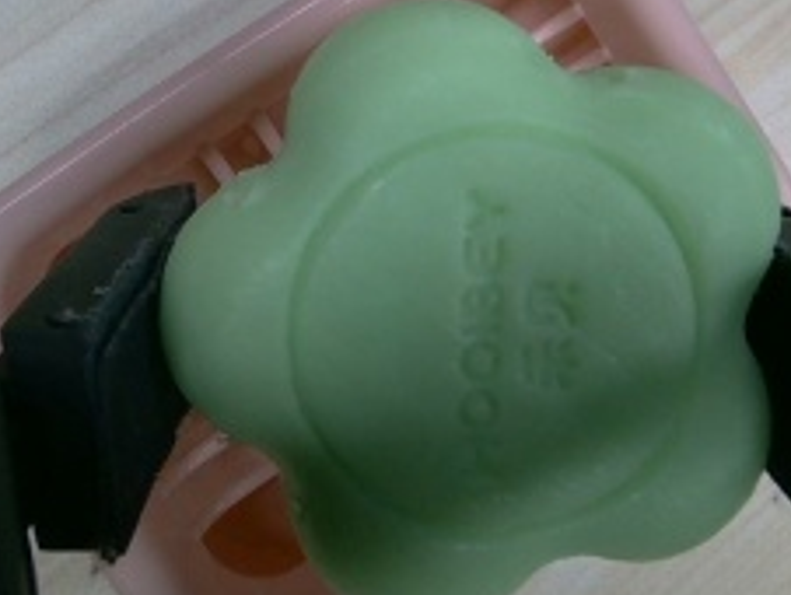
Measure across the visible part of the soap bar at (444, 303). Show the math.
Real size ≈ 5.9 cm
Edge pixels: (166, 293), (743, 315)
Size in pixels = √((743 - 166)² + (315 - 293)²) = 577 px
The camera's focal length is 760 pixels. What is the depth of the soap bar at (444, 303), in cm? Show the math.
Depth = focal length · real size / size in pixels = 760 · 5.9 / 577 = 7.8 cm
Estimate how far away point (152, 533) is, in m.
0.11
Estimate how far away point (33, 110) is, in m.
0.14
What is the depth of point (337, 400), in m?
0.07
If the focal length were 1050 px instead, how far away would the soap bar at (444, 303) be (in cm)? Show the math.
Depth = focal length · real size / size in pixels = 1050 · 5.9 / 577 = 10.7 cm
